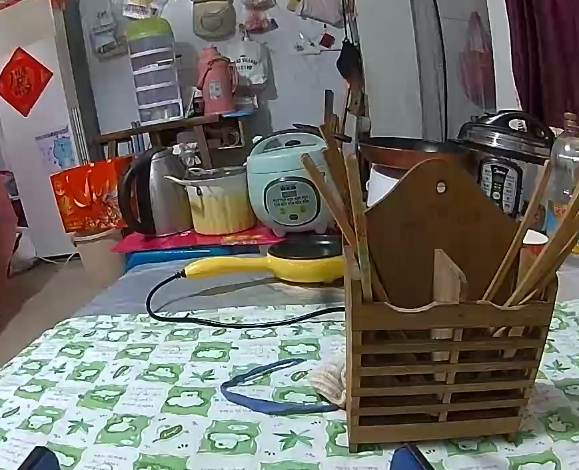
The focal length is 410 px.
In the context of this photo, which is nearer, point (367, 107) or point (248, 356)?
point (248, 356)

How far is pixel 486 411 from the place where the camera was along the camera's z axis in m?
0.262

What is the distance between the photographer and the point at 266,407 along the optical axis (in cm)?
31.4

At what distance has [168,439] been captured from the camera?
10.94 inches

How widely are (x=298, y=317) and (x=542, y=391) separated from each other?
29.4 cm

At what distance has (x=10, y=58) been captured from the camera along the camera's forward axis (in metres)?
1.890

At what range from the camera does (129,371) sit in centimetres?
38.6

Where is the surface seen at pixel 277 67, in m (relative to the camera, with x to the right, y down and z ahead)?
(-0.038, -0.998, 2.288)

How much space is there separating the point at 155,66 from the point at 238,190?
4.544 ft

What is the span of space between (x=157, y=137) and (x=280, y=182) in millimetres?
1441

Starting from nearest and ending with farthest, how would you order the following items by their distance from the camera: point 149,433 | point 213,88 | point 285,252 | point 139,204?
1. point 149,433
2. point 285,252
3. point 139,204
4. point 213,88

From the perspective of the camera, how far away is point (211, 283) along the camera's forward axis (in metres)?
0.661

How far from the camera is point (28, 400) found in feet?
1.094

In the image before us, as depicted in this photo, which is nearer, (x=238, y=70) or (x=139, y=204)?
(x=139, y=204)

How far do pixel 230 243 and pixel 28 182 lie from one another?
1.985 metres

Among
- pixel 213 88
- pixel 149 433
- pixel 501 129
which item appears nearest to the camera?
pixel 149 433

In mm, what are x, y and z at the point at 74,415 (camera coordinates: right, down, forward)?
(-195, 159, 309)

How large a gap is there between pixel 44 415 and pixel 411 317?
33.6cm

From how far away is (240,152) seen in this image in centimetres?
218.4

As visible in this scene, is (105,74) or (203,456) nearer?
(203,456)

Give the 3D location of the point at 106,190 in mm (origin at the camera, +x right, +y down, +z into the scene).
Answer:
(-850, -242, 1810)

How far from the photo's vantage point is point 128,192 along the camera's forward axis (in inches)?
37.07

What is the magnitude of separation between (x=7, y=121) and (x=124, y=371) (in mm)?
2411
